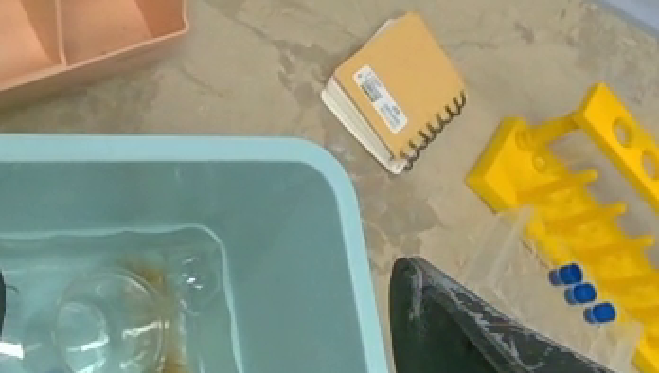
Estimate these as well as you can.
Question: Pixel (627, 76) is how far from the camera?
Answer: 0.778 m

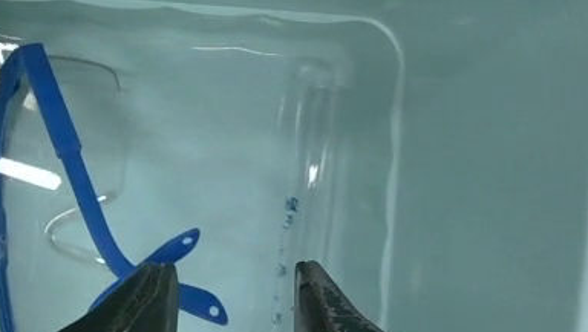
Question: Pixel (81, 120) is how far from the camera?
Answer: 0.262 m

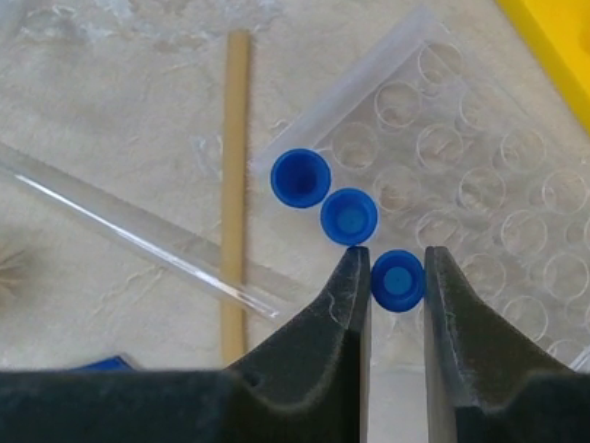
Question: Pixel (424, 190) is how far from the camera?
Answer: 0.224 m

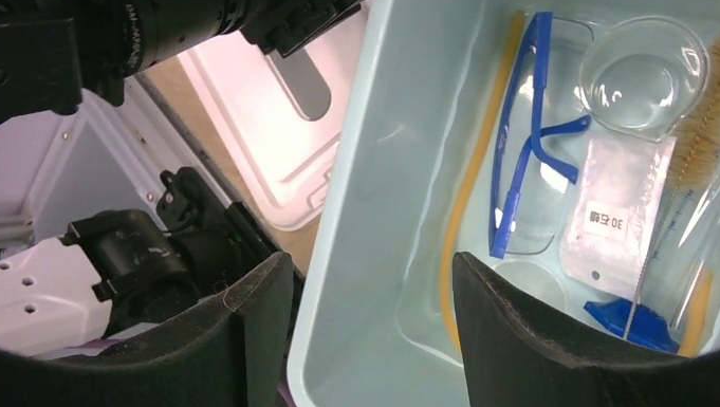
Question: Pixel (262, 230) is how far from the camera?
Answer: 0.437 m

